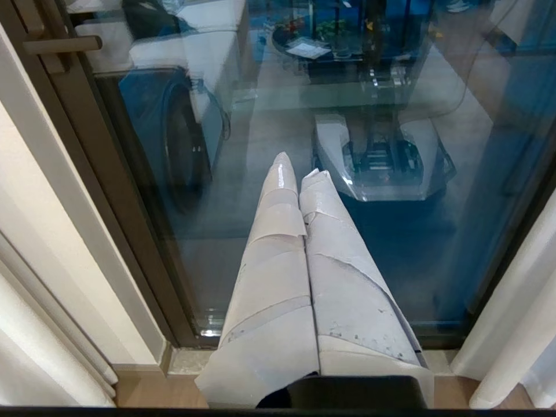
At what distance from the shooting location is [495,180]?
74.6 centimetres

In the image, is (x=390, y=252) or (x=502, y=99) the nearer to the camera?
(x=502, y=99)

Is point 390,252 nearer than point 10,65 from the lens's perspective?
No

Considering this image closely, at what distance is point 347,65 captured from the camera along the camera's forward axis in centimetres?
60.9

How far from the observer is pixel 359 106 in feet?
2.17

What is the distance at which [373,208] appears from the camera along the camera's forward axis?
824 mm

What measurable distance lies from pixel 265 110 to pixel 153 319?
2.554ft

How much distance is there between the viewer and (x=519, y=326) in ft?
2.71

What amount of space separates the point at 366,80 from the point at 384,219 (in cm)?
33.6

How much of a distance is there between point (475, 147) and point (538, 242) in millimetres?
217

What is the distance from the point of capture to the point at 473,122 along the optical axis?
665 mm

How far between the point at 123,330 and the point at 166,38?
801 mm

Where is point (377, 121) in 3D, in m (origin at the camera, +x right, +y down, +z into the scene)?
(0.179, -0.154, 0.678)

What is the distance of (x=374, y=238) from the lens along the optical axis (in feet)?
2.92

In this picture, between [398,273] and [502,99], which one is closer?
[502,99]

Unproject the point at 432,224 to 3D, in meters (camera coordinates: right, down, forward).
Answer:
(0.344, 0.036, 0.843)

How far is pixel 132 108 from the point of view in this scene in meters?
0.68

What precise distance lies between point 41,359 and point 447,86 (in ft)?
3.40

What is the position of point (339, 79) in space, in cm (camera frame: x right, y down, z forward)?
(10.2, -21.4, 62.8)

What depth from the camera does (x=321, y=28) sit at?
0.57 meters

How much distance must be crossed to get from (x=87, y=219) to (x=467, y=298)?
98.0 cm
